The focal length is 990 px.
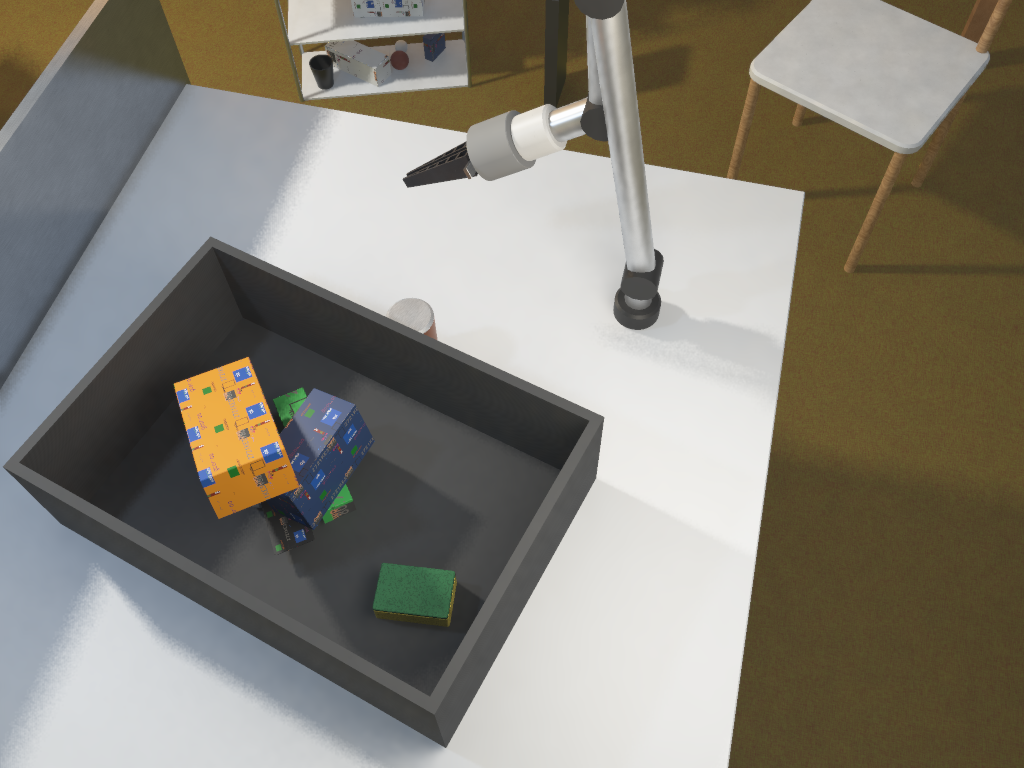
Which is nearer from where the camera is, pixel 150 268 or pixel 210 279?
pixel 210 279

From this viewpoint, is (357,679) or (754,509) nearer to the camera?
(357,679)

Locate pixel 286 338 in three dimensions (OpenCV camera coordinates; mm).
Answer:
(-335, -68, 1465)

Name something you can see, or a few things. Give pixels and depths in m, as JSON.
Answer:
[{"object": "sponge", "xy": [415, 594], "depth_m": 1.219}]

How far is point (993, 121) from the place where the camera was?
9.381ft

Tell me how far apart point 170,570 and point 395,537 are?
28.6 cm

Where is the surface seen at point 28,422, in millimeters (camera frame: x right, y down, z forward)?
(-687, 55, 1400)

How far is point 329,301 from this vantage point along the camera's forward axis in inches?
50.99

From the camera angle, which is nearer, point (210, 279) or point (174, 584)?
point (174, 584)

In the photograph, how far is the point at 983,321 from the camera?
249.6cm

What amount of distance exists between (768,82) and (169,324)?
5.166ft

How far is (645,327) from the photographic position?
1.461m

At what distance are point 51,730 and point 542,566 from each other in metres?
0.621

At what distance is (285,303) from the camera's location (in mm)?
1369

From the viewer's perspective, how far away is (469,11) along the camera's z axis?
3144 mm

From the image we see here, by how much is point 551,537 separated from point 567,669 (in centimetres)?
16.2

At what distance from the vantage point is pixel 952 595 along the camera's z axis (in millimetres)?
2126

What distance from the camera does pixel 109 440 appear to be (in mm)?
1317
